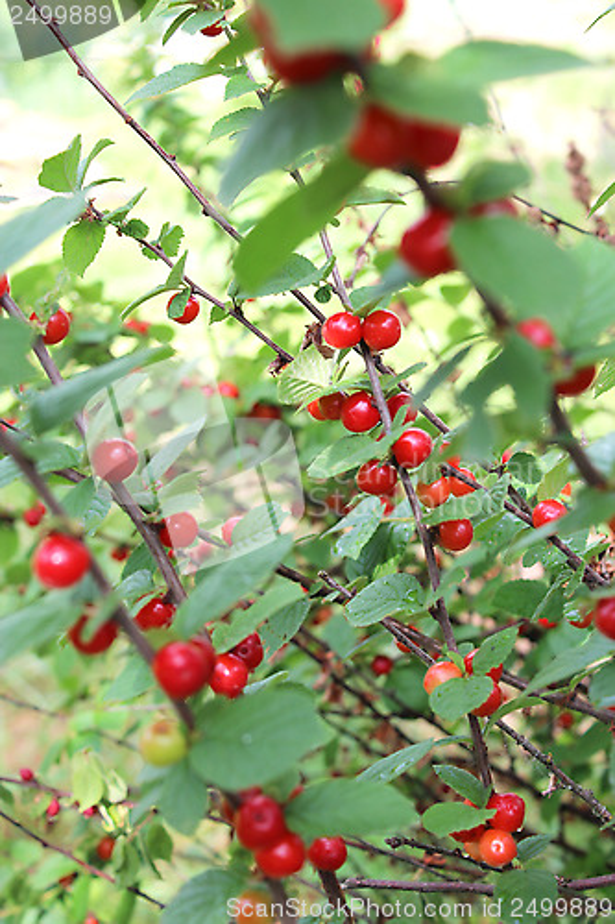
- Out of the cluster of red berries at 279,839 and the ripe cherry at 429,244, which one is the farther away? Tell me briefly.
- That would be the cluster of red berries.
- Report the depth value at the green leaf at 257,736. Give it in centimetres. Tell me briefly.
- Estimated at 27.9 cm.
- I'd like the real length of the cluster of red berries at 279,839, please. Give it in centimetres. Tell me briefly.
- Estimated 2.9 cm.
